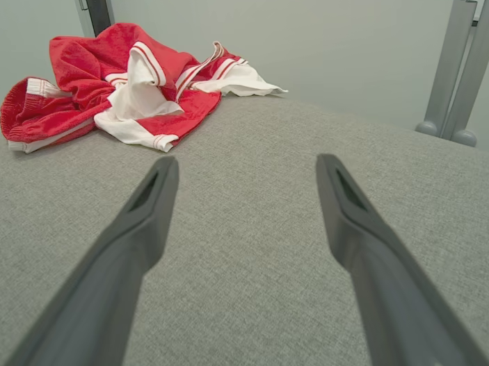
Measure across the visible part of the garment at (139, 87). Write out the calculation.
Actual size ≈ 36.0 cm
Endpoints: (12, 88), (278, 86)
Size in the image = √((278 − 12)² + (88 − 86)²) = 266 px
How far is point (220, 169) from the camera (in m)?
0.33
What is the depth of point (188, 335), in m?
0.20
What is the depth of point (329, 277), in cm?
21.9
